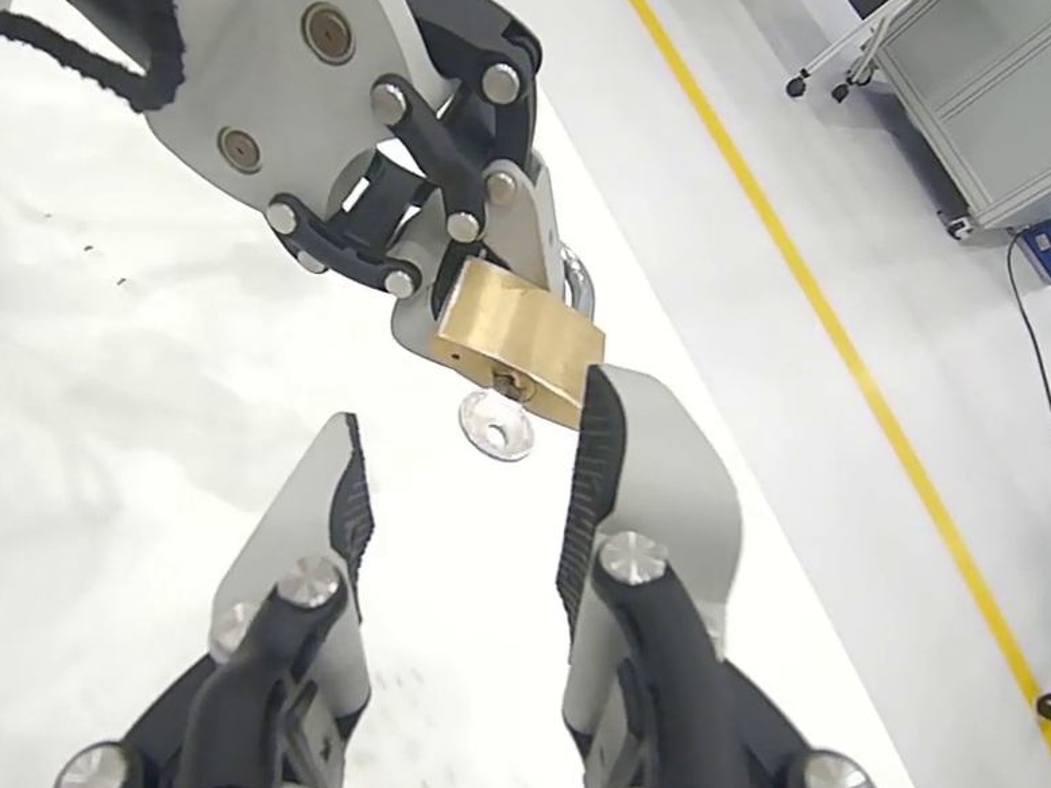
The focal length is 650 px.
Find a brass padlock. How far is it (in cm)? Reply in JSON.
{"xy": [503, 332], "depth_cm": 16.2}
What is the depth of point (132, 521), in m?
0.278
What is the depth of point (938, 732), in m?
1.460
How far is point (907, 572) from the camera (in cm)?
165.0
